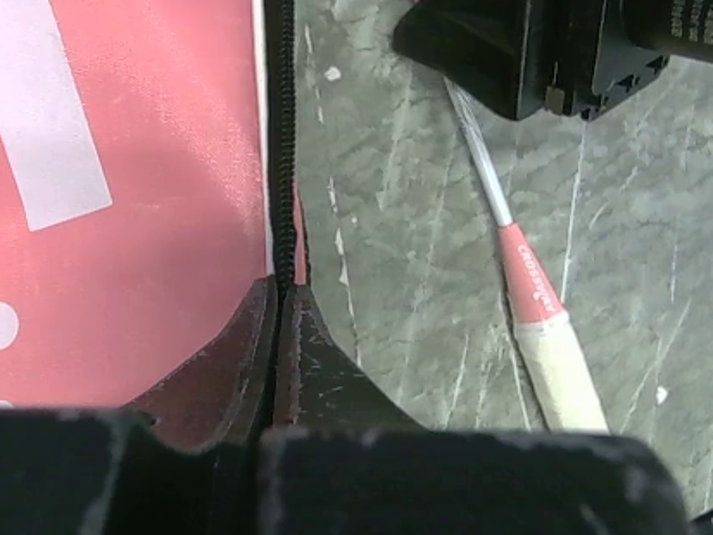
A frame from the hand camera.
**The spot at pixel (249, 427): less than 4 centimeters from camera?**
No

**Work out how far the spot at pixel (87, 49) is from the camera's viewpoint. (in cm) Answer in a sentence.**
The spot at pixel (87, 49) lies at roughly 18.0 centimeters from the camera.

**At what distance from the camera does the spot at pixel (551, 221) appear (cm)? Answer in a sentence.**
The distance between the lens and the spot at pixel (551, 221) is 33.4 centimeters.

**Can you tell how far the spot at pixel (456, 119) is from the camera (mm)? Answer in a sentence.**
Measured from the camera, the spot at pixel (456, 119) is 306 millimeters away.

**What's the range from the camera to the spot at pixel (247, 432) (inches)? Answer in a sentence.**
The distance from the camera to the spot at pixel (247, 432) is 2.9 inches.

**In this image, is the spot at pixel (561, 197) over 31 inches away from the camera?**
No

